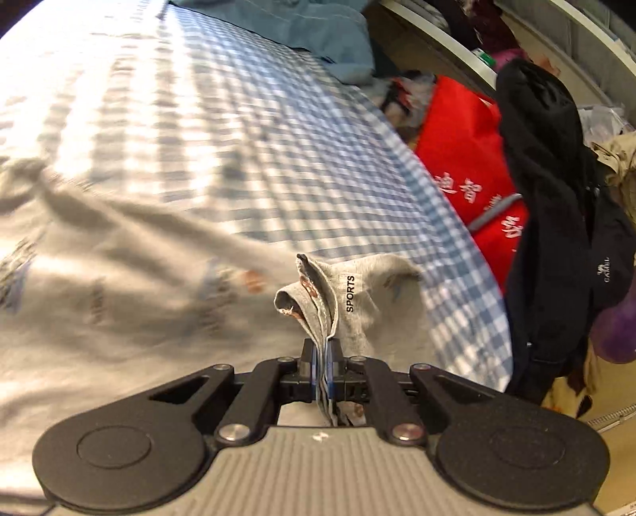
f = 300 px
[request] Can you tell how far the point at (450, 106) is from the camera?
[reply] Estimated at 52.6 cm.
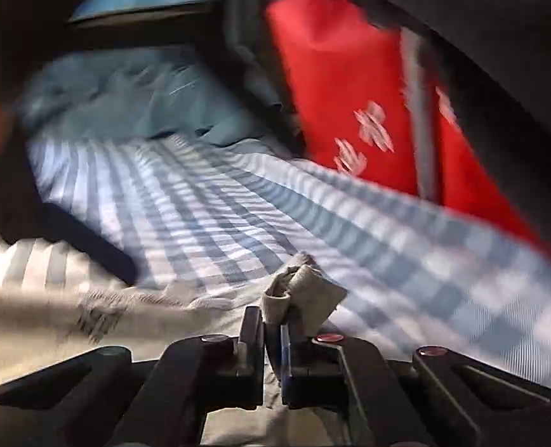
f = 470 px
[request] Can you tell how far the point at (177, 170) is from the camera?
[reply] Estimated at 67.3 cm.
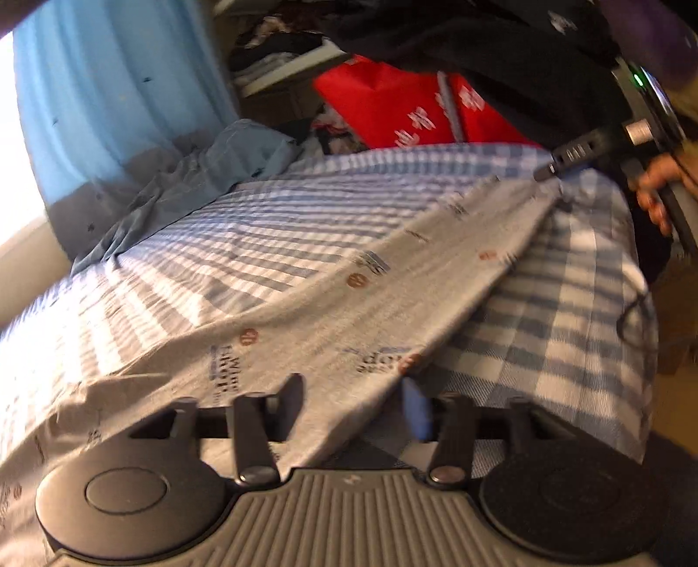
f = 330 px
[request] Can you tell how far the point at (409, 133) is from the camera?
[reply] Estimated at 59.3 cm.
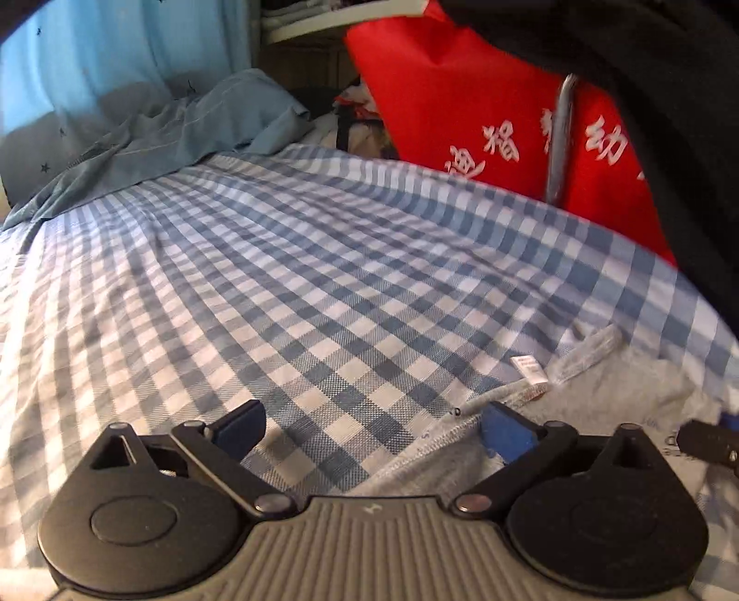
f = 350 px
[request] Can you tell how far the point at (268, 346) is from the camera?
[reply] Estimated at 18.0 cm.
